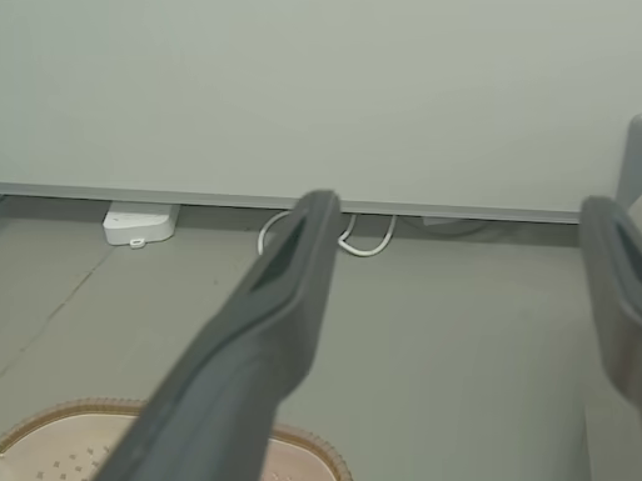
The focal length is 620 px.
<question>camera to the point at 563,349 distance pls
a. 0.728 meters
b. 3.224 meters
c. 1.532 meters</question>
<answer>a.</answer>
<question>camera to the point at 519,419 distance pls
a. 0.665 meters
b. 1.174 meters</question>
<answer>a.</answer>
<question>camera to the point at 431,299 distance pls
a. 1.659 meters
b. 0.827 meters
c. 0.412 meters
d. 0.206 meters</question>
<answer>b.</answer>
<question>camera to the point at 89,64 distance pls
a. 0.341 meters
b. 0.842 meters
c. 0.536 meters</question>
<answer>b.</answer>
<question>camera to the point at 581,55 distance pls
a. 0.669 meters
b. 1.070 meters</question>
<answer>a.</answer>
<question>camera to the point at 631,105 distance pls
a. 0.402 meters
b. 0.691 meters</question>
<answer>b.</answer>
